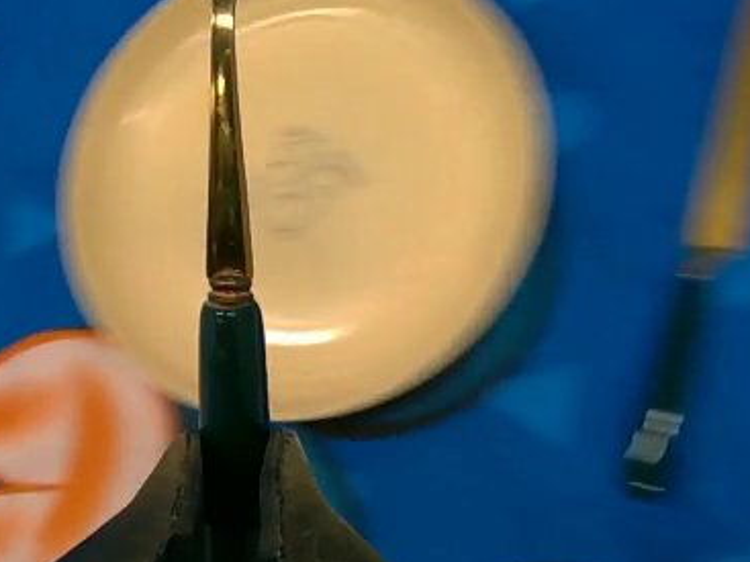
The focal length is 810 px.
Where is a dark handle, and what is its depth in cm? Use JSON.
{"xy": [654, 446], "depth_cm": 29.4}
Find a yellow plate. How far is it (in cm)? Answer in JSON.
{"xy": [395, 107], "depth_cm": 33.9}
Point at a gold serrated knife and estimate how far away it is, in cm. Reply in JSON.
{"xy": [726, 199], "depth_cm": 29.6}
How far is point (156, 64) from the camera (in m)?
0.369
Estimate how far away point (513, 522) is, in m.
0.307
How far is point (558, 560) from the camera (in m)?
0.300
